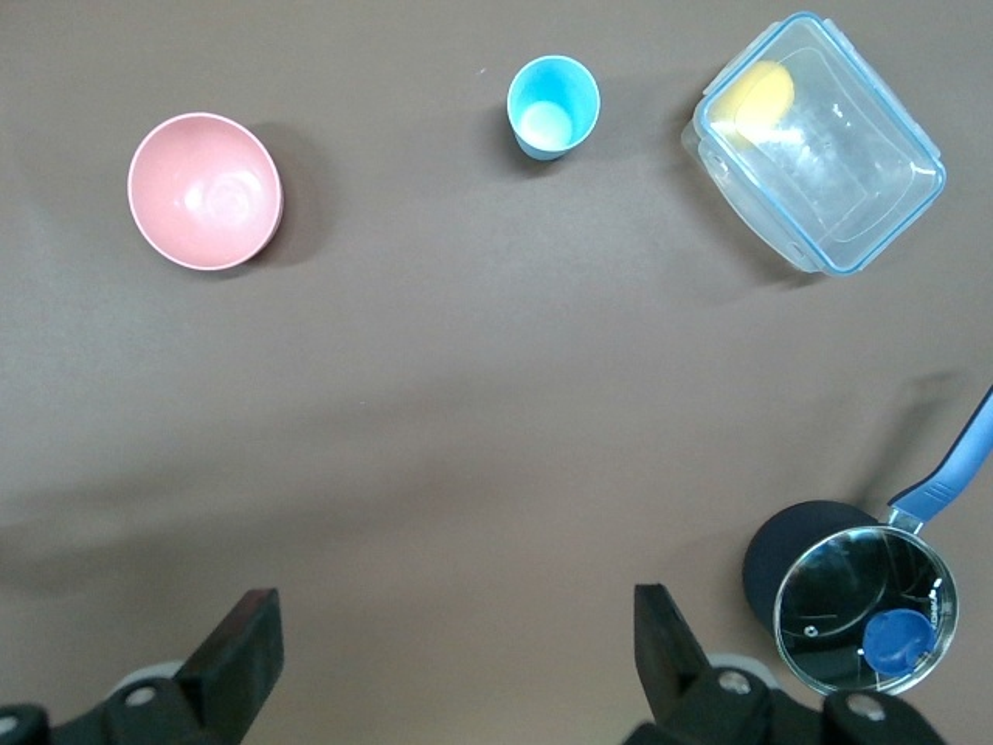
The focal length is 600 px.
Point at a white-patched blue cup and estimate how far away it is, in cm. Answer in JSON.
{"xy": [553, 97], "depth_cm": 55.7}
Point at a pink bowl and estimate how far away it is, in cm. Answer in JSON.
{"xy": [205, 190], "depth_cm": 56.4}
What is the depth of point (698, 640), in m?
0.64
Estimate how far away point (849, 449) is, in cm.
61.7
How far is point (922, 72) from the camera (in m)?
0.57
